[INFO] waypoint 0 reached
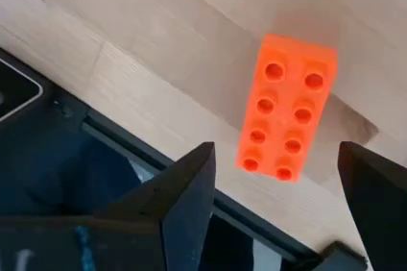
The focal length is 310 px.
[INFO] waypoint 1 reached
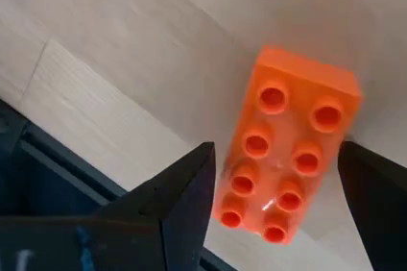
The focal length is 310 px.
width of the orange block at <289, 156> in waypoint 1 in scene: 3.2 centimeters
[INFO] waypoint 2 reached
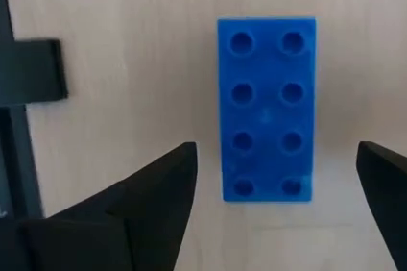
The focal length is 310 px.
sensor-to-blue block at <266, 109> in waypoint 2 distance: 10.7 centimeters
